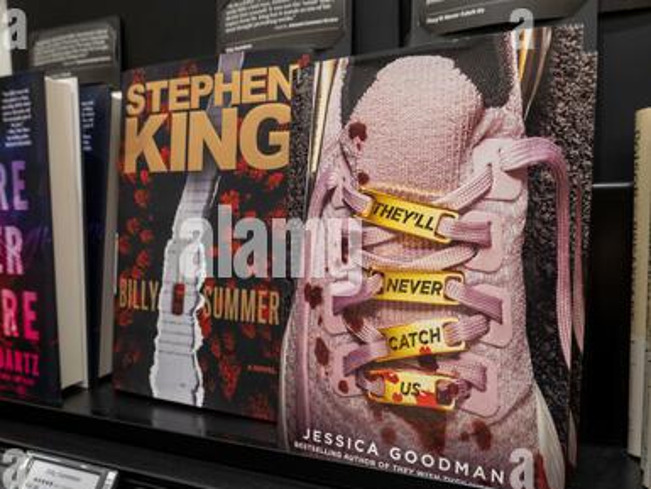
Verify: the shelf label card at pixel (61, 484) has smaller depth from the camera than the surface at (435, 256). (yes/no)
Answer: No
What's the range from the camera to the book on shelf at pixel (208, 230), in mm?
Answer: 574 mm
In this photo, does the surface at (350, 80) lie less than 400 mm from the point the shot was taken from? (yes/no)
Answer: No
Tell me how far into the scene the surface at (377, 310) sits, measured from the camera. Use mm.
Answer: 482 mm
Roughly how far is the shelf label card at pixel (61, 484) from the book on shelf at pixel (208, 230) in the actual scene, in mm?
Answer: 176 mm
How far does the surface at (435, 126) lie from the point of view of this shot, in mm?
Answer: 468 mm
